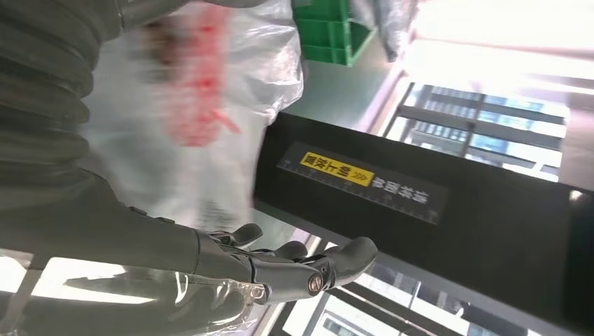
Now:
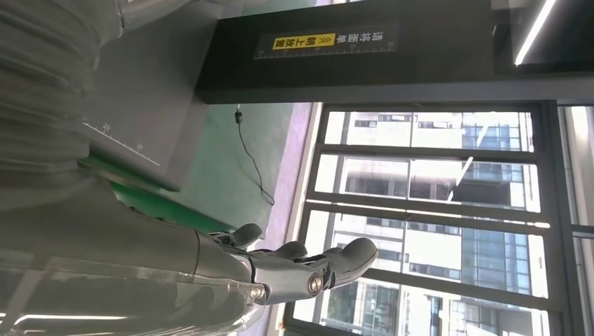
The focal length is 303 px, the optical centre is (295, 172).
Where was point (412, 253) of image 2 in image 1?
out of view
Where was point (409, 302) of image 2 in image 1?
out of view
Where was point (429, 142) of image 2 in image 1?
hidden
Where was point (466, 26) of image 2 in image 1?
[533, 231]
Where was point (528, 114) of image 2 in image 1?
hidden
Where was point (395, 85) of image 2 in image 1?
[425, 270]
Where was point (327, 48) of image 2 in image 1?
[359, 188]
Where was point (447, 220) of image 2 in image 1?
out of view
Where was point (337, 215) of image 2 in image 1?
[331, 298]
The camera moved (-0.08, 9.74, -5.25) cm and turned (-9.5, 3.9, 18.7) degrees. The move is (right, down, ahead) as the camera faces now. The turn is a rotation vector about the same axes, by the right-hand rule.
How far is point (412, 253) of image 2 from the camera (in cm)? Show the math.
In image 1: out of view, so can't triangulate
Estimated depth ≈ 195.6 cm
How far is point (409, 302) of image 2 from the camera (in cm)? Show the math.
In image 1: out of view, so can't triangulate
Estimated depth ≈ 185.9 cm
